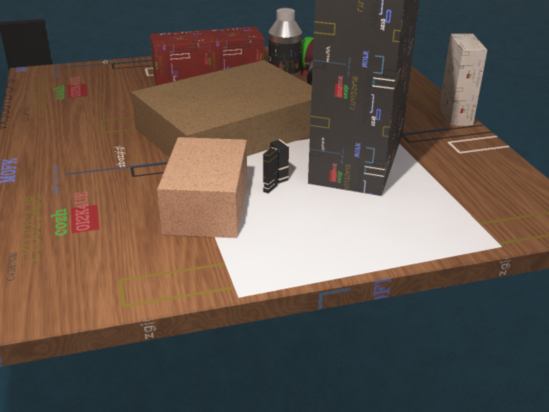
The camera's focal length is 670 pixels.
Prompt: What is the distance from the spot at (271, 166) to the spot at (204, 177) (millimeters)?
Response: 108 mm

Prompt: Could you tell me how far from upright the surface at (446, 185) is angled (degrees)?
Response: 89°

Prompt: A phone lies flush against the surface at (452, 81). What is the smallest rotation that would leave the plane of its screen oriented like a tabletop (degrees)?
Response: 90°

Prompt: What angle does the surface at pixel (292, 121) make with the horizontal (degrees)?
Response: 90°

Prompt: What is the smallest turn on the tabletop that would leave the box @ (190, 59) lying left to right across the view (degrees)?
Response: 14°

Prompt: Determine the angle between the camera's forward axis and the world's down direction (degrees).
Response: 57°

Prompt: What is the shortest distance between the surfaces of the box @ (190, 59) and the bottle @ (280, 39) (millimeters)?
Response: 10 mm

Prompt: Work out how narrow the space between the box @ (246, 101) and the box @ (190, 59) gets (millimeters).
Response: 60 mm

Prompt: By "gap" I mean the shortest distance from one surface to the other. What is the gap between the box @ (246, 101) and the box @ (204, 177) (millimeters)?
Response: 14 mm

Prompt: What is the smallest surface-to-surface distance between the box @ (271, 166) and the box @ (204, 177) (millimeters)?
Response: 22 mm

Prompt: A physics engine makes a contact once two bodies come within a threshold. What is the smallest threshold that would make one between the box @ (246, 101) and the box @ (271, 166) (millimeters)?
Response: 82 mm

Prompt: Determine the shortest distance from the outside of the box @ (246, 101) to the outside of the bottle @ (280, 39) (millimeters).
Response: 56 mm

